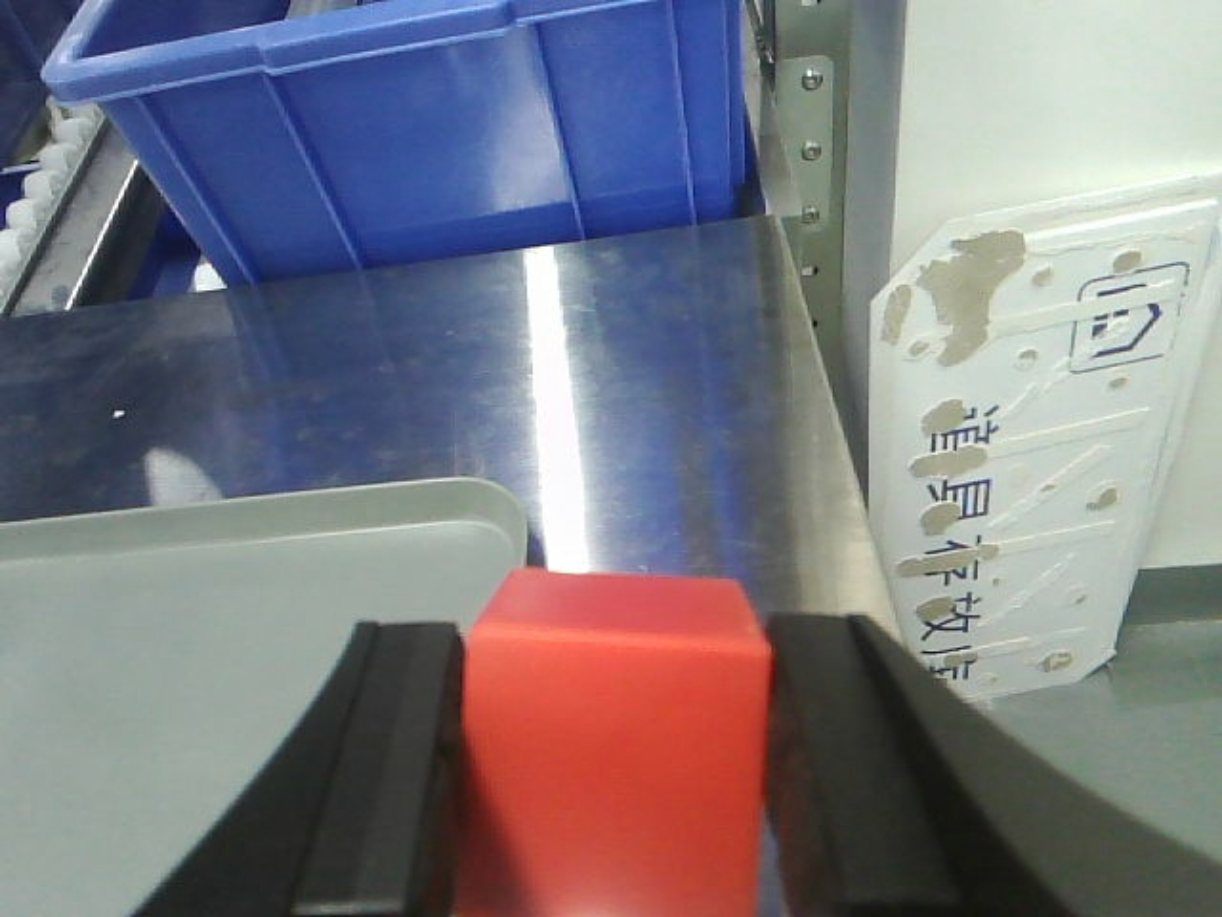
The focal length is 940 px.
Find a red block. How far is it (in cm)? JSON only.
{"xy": [615, 717], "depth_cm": 10.2}
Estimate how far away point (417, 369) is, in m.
0.474
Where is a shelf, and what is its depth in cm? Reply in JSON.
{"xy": [29, 214], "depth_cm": 65.8}
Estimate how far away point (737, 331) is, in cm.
45.7
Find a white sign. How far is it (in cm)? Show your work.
Pixel: (1032, 440)
Edge pixels: (873, 436), (1173, 436)
Size in pixels = 1173 − 873 = 300 px
Actual size ≈ 30.9 cm
Depth = focal length × actual size / size in pixels = 940 × 30.9 / 300 = 96.8 cm
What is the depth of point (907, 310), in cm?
81.7
